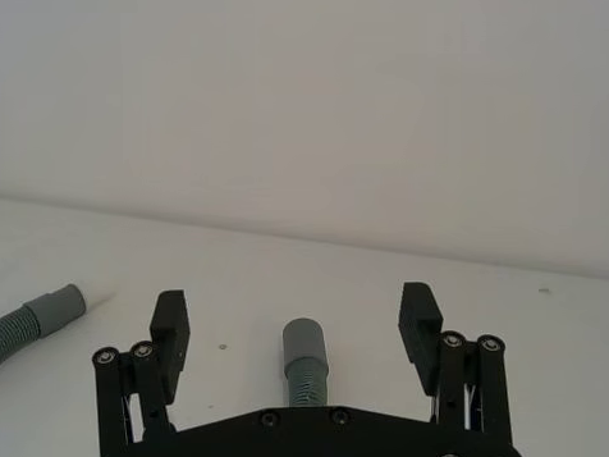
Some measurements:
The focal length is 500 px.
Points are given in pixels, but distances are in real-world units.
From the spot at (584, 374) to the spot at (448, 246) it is 156 mm.
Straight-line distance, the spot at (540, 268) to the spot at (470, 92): 176 mm.
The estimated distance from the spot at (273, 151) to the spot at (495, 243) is 215 mm.
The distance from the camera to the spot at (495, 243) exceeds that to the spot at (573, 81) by 80 mm.
